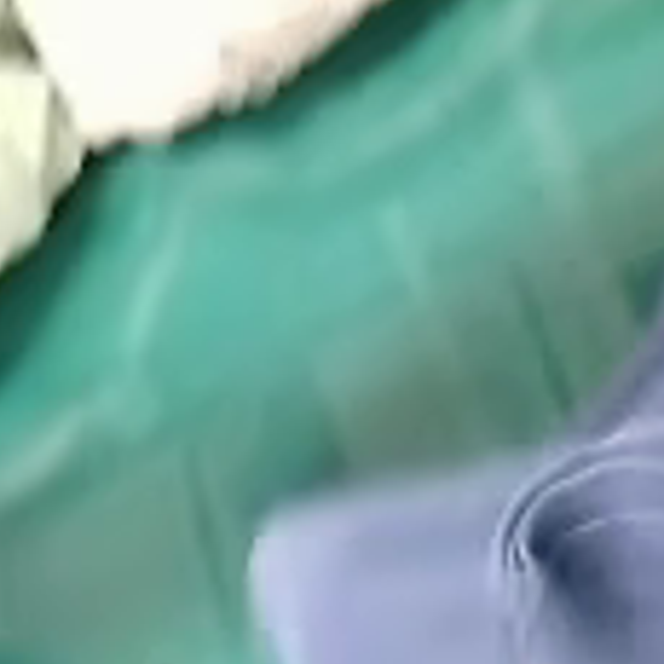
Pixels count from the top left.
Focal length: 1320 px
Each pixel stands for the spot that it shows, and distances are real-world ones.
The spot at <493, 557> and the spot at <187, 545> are 107mm apart.
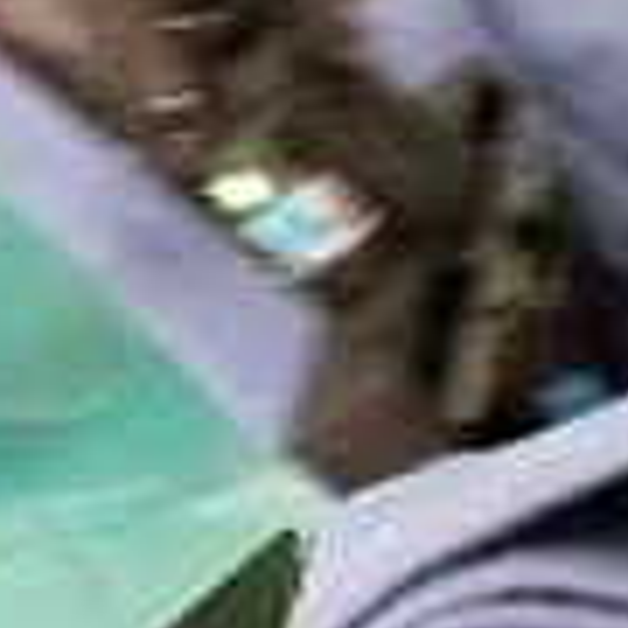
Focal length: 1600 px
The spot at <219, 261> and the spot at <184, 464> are 69mm apart.
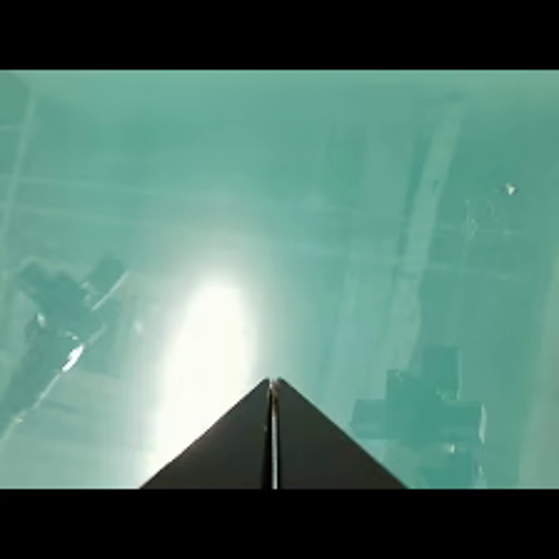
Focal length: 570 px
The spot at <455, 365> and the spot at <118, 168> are 276mm apart.
